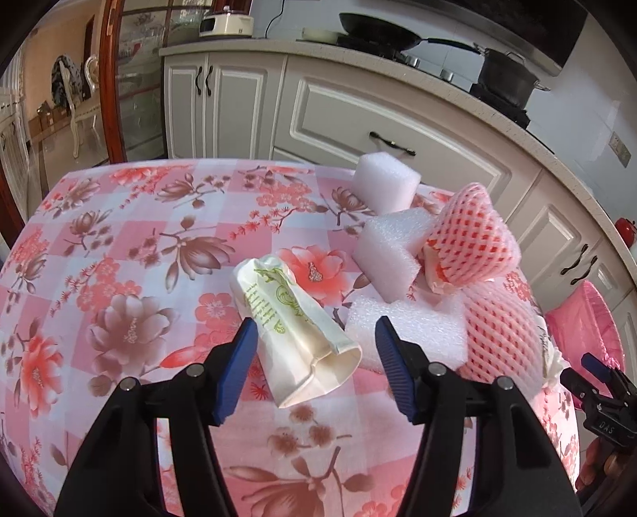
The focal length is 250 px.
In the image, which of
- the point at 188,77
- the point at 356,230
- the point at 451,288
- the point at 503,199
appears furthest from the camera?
the point at 188,77

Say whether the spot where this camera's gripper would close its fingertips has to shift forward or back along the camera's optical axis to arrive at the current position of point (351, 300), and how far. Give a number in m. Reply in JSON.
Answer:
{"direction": "forward", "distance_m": 0.078}

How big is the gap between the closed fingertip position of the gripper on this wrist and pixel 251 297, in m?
0.048

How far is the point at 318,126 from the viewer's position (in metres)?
0.635

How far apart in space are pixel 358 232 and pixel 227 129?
82.1cm

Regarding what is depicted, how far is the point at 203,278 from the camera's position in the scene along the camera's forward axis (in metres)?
0.190

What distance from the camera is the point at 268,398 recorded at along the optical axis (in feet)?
0.466

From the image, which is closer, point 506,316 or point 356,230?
point 506,316

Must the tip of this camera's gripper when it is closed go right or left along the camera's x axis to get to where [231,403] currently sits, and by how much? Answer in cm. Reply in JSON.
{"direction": "left", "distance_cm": 3.1}

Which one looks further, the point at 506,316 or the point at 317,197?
the point at 317,197

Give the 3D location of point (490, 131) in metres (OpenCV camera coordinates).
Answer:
(0.395, -0.297, 0.395)

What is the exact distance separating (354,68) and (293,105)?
0.228 m

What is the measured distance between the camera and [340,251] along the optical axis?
0.244 meters

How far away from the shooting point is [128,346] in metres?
0.135

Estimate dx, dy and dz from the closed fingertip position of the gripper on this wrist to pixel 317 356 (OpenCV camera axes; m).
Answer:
(0.000, 0.027, 0.021)

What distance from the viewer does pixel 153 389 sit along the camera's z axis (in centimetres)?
6.3

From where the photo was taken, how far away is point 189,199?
0.826 feet

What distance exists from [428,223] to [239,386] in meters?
0.204

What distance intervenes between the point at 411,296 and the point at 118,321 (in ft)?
0.862

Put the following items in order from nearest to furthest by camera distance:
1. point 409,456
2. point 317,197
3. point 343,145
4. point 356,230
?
1. point 409,456
2. point 356,230
3. point 317,197
4. point 343,145

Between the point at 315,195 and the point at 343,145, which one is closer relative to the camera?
the point at 315,195

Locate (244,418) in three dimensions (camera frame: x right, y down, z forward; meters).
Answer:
(-0.047, 0.101, 0.129)

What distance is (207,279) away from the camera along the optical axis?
191mm

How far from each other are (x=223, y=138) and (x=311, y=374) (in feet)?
3.215

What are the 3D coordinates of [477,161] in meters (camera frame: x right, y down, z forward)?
(0.386, -0.242, 0.463)

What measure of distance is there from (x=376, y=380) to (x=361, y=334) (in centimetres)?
5.6

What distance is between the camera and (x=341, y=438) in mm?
132
